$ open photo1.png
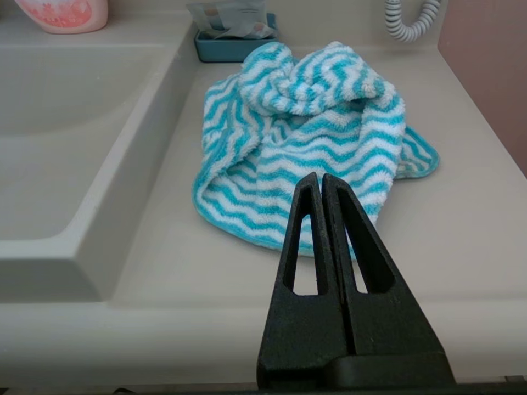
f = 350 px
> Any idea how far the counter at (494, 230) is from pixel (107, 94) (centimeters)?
46.0
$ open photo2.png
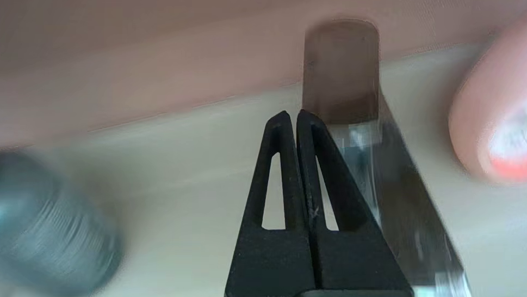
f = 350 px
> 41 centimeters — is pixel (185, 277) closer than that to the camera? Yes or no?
Yes
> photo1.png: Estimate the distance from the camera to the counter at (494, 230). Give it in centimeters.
28.3
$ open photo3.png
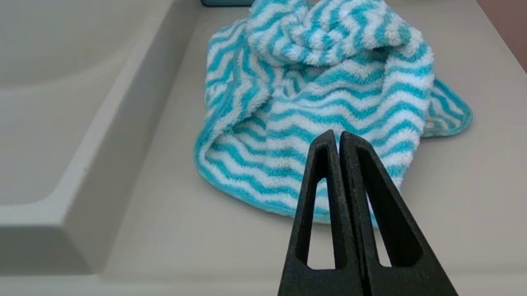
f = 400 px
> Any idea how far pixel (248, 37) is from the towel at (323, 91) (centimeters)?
8.3
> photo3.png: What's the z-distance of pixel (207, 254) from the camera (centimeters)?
27.9
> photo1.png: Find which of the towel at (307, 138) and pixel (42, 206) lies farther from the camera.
pixel (42, 206)
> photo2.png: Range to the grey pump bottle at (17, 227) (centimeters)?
20.2
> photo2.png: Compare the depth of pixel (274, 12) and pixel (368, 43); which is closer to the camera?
pixel (368, 43)
